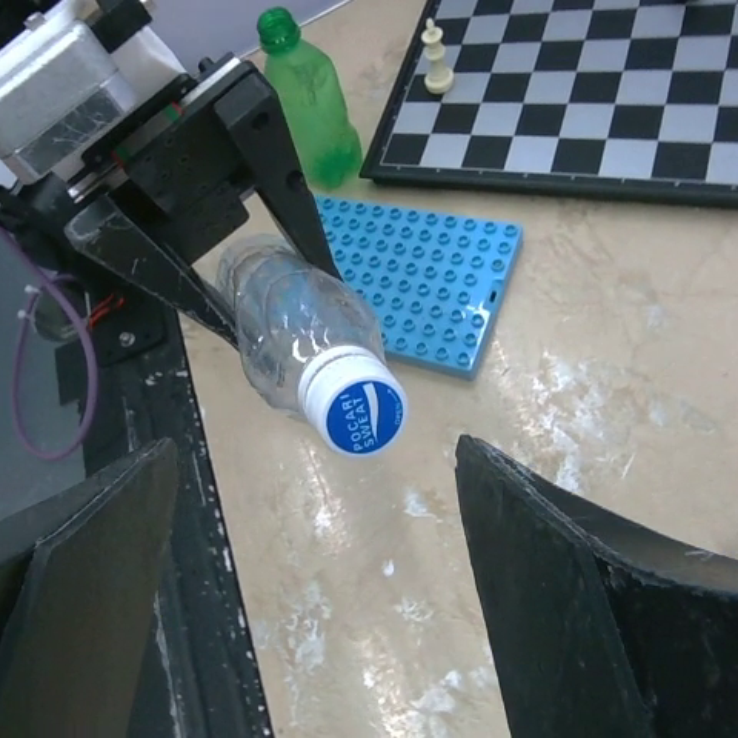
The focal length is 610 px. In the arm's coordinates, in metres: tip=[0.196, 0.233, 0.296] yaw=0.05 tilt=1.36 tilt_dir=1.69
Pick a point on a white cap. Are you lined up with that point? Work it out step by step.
White cap: at (349, 395)
Spot straight below the gripper: (457, 595)
Offset right in the image: about 0.002 m
Offset up in the image: about 0.026 m
Image right, in the arm's axes = (cos(yaw), sin(yaw)) = (cos(0.05), sin(0.05)) = (0.999, 0.050)
Image up, in the arm's axes = (-sin(yaw), cos(yaw)) = (-0.050, 0.999)
Move = offset right * image right + offset up * image up = 0.002 * (0.999, 0.050) + 0.026 * (-0.050, 0.999) = (0.001, 0.026) m
New position = tip + move = (0.196, 0.233) + (0.001, 0.026) = (0.197, 0.259) m
Distance to move = sqrt(0.001^2 + 0.026^2) = 0.026 m
Lined up (within 0.02 m)? 0.026 >= 0.02, so no
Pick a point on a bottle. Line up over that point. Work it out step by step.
Bottle: at (309, 331)
Spot straight below the gripper: (457, 595)
Offset right in the image: about -0.015 m
Offset up in the image: about 0.060 m
Image right, in the arm's axes = (cos(yaw), sin(yaw)) = (cos(0.05), sin(0.05)) = (0.999, 0.050)
Image up, in the arm's axes = (-sin(yaw), cos(yaw)) = (-0.050, 0.999)
Move = offset right * image right + offset up * image up = -0.015 * (0.999, 0.050) + 0.060 * (-0.050, 0.999) = (-0.018, 0.059) m
New position = tip + move = (0.196, 0.233) + (-0.018, 0.059) = (0.178, 0.292) m
Distance to move = sqrt((-0.018)^2 + 0.059^2) = 0.062 m
Lined up before moving (within 0.02 m)? 0.062 >= 0.02, so no
